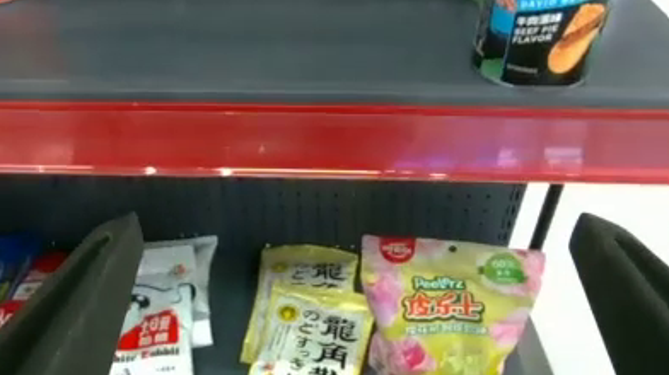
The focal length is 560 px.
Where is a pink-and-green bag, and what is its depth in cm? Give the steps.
Location: (449, 323)
Opposite edges: (374, 316), (524, 331)
Apparent size = √((524 − 374)² + (331 − 316)²) = 151 px
Physical size ≈ 15.2 cm
Depth = focal length × physical size / apparent size = 560 × 15.2 / 151 = 56.4 cm
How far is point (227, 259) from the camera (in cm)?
81.1
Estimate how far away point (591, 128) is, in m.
0.300
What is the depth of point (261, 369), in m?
0.652
